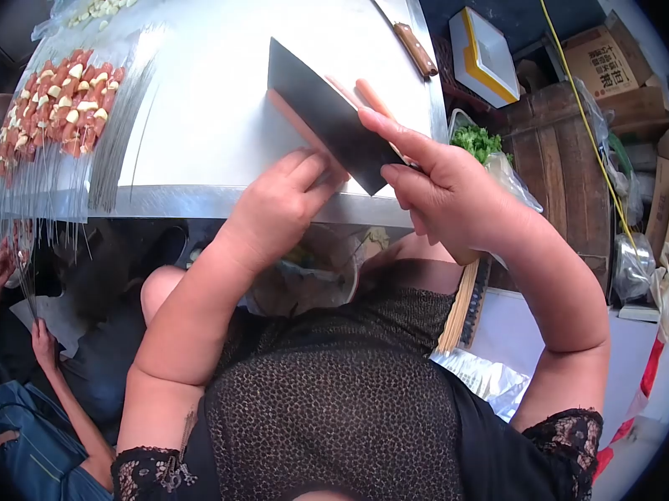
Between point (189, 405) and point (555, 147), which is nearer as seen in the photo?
point (189, 405)

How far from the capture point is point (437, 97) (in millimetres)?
352

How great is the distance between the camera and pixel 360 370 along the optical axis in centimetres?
23.1

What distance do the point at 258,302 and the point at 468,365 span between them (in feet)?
2.462

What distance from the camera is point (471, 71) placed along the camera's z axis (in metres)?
0.588

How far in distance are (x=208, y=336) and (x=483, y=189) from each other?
0.282m

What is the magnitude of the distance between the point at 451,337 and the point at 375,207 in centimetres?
62.6

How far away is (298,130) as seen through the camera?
0.275m

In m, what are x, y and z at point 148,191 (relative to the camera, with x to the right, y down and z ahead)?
(-0.218, -0.068, 0.238)

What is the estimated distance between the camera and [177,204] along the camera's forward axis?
249 mm

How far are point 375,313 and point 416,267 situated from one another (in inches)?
4.57

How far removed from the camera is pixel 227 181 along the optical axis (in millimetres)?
264

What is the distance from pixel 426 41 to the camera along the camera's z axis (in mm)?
346

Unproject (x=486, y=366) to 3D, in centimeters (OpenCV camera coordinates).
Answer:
(53.8, 41.0, 72.2)

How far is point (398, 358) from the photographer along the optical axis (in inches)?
9.58

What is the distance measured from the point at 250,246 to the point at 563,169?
0.999m

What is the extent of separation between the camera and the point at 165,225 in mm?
687

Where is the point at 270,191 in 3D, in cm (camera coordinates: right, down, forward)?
(-5.8, -5.4, 22.5)

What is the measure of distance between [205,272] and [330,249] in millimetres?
459
